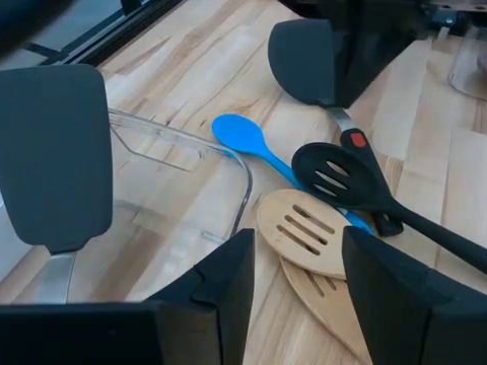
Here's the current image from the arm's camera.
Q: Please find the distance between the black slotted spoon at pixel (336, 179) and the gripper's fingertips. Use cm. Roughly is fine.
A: From the fingertips, the distance to the black slotted spoon at pixel (336, 179) comes to 19 centimetres.
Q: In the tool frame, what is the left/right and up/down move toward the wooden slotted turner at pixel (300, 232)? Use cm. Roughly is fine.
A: To line the gripper up with the wooden slotted turner at pixel (300, 232) in its own frame, it should move 1 centimetre to the right and 8 centimetres down.
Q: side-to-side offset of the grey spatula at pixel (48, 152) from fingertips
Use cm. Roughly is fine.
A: The lateral offset of the grey spatula at pixel (48, 152) from the gripper fingertips is 16 centimetres to the left.
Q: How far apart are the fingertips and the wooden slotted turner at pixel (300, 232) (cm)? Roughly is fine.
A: The straight-line distance between the gripper tips and the wooden slotted turner at pixel (300, 232) is 17 centimetres.
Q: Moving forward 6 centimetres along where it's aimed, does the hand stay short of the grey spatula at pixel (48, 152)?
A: Yes
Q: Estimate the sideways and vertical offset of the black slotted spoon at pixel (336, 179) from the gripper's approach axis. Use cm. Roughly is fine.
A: In the end effector's frame, pointing the fingers straight at the black slotted spoon at pixel (336, 179) calls for a shift of 5 centimetres to the right and 4 centimetres down.
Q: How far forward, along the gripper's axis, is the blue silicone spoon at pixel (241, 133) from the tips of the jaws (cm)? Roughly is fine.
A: Moving straight along its axis, the tool tip reaches the level of the blue silicone spoon at pixel (241, 133) after 25 centimetres.
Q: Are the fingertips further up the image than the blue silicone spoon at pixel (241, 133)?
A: No.
